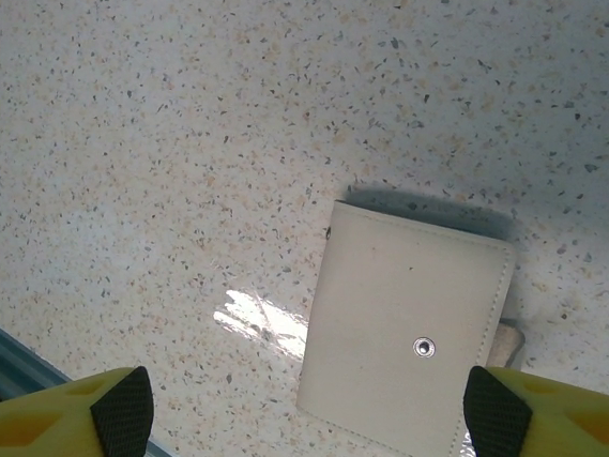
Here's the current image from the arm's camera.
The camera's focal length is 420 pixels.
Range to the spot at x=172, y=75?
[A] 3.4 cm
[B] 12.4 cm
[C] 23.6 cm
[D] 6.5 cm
C
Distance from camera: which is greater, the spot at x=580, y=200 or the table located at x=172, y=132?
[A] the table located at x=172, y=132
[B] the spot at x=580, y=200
A
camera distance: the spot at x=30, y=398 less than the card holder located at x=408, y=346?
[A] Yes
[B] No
A
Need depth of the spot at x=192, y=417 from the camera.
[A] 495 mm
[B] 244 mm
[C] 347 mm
B
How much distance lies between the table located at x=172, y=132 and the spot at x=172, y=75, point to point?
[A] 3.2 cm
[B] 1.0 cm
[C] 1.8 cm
A
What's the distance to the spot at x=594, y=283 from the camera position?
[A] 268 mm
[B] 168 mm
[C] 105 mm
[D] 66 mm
B
